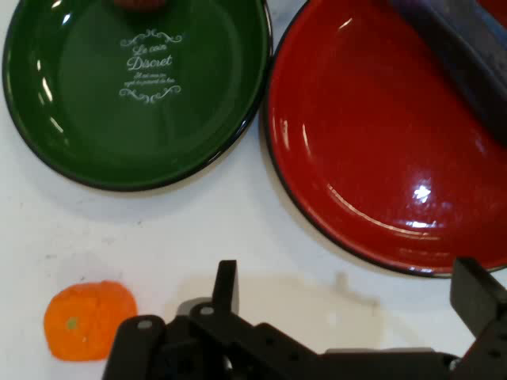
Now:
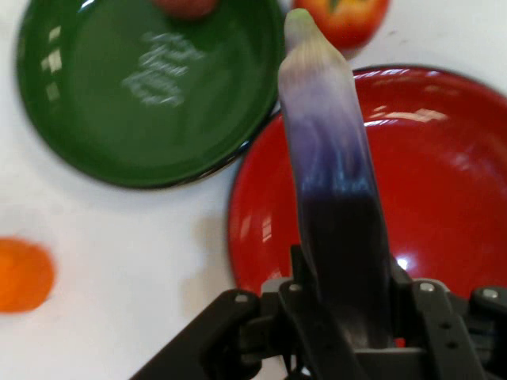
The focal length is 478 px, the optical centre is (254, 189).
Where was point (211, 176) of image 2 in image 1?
[241, 137]
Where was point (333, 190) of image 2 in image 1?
out of view
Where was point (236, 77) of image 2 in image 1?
[223, 40]
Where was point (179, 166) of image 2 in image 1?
[210, 140]
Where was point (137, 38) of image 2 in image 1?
[116, 48]
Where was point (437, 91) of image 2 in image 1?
out of view
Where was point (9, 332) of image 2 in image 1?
hidden
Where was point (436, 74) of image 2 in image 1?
out of view
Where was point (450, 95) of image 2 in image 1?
out of view
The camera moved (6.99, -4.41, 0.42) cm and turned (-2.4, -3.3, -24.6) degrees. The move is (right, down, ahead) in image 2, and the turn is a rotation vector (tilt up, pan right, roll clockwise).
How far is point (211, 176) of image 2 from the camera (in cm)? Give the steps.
Match in image 1: (241, 137)
Lens distortion: small
Without the rotation = (241, 137) rotated by (2.4, 3.3, 24.6) degrees = (295, 122)
Parallax in x = 295 − 211 = 84 px
Pixels from centre = 295 − 254 = 41 px
Depth = (focal length × move right − pixels from centre × move ahead) / parallax = (478 × 6.99 − 41 × 0.42) / 84 = (3341.22 − 17.22) / 84 = 3324 / 84 = 39.6 cm
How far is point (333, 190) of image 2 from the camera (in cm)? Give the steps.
Match in image 1: out of view, so can't triangulate
Depth by eye ≈ 14.3 cm
